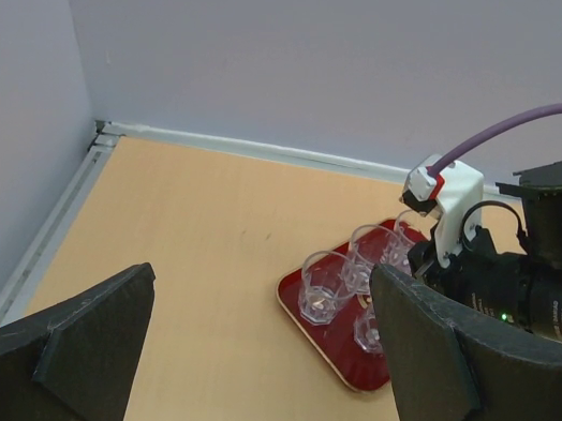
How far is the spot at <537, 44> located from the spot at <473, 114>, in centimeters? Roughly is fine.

12

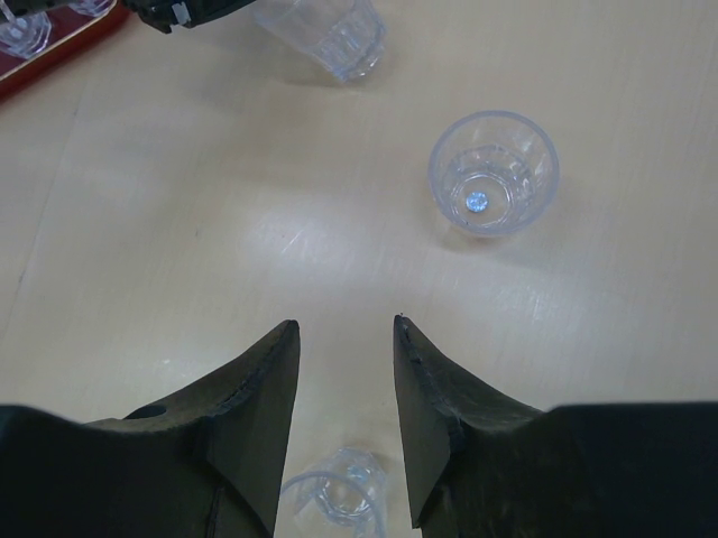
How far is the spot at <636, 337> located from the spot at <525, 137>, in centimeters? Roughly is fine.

14

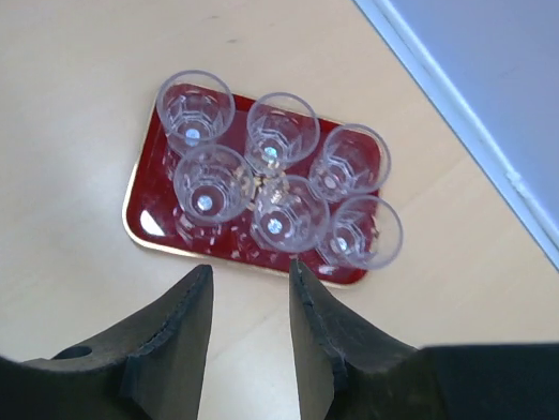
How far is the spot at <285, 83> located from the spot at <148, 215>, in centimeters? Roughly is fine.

20

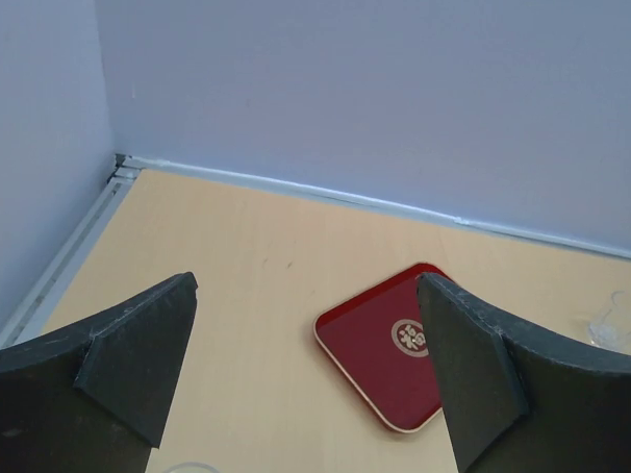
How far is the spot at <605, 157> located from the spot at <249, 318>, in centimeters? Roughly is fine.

62

